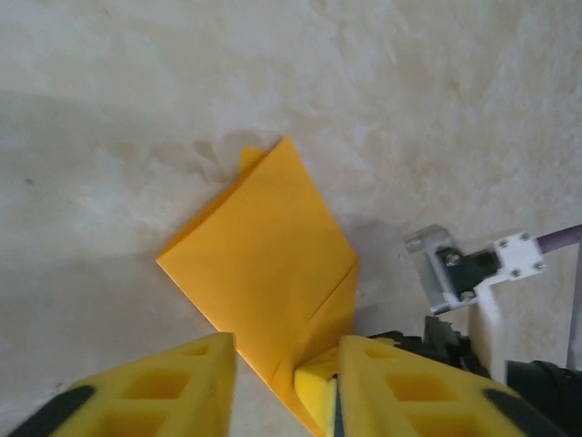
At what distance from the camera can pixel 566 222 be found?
493 mm

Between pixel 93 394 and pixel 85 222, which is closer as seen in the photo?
pixel 93 394

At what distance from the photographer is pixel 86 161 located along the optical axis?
0.14 meters

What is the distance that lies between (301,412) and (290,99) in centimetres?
18.8

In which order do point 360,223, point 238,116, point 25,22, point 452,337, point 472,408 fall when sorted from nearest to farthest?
point 472,408 → point 25,22 → point 238,116 → point 452,337 → point 360,223

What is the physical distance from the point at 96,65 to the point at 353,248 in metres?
0.18

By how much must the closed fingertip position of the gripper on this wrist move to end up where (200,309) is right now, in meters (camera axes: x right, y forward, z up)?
(-0.040, 0.074, -0.007)

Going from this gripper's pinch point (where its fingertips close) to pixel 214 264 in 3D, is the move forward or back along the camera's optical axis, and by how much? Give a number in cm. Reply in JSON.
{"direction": "forward", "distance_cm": 7.6}

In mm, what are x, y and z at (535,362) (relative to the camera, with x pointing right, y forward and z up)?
(134, 190, -76)

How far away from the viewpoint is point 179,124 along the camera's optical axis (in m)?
0.16

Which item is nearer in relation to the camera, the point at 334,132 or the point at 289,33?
the point at 289,33

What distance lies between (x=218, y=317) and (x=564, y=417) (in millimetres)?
165

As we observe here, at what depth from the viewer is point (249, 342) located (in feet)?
0.62

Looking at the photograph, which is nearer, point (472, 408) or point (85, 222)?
point (472, 408)

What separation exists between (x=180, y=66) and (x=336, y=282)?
5.95 inches

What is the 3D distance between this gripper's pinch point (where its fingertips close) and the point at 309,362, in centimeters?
13.5

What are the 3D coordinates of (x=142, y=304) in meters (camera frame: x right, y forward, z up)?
(-0.065, 0.162, -0.038)

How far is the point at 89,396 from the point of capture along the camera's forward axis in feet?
0.20

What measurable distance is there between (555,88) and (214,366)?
528 mm

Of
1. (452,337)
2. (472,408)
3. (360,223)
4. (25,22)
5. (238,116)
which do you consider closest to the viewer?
(472,408)

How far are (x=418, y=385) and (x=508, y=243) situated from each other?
11.6 centimetres

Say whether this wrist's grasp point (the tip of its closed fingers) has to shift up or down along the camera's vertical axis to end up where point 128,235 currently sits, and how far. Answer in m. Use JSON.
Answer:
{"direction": "up", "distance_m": 0.028}

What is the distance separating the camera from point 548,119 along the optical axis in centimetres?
42.4

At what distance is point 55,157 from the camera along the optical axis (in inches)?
5.41

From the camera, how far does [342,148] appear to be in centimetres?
22.6

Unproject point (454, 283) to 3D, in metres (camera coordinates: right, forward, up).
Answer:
(0.080, 0.169, -0.029)

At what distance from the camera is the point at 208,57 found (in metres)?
0.17
